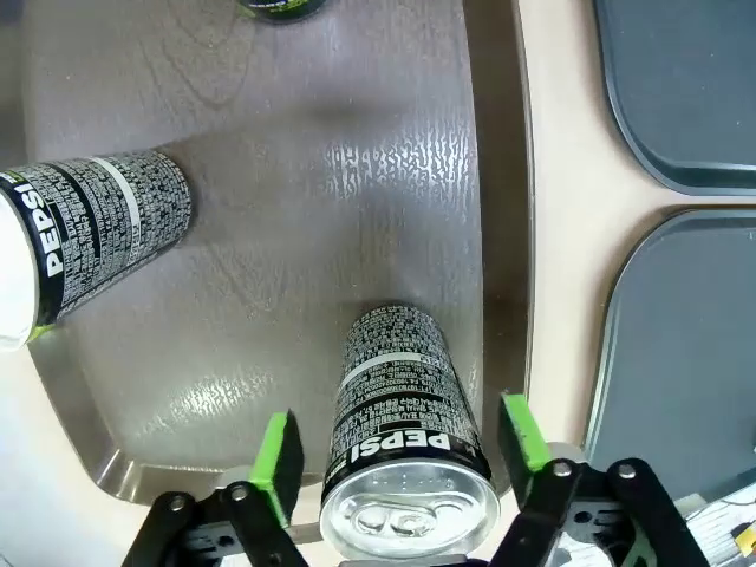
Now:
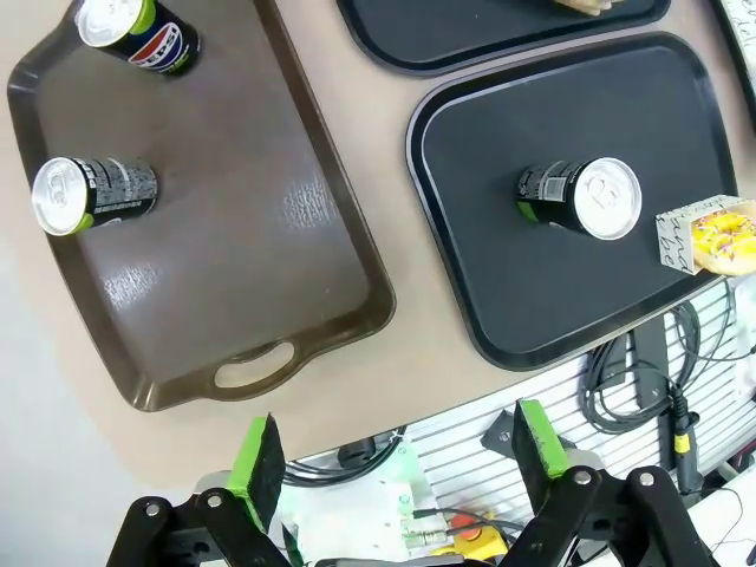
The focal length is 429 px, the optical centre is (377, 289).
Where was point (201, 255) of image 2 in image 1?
[240, 341]
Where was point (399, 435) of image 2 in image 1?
hidden
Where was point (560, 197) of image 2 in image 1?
out of view
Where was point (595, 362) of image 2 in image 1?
hidden
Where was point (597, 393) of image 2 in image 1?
hidden
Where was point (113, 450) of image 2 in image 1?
[65, 494]
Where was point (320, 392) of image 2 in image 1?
hidden
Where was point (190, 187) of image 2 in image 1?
[249, 231]
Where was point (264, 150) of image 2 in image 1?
[398, 214]
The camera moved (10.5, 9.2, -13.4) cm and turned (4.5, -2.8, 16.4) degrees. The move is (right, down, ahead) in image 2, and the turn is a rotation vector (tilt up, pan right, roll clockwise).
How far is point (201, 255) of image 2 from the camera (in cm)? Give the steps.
Same point in image 1: (240, 341)
Lens distortion: too large to triangulate
Depth ≈ 35.4 cm
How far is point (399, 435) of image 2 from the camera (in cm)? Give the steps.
Same point in image 1: hidden, so can't triangulate
Depth ≈ 55.6 cm
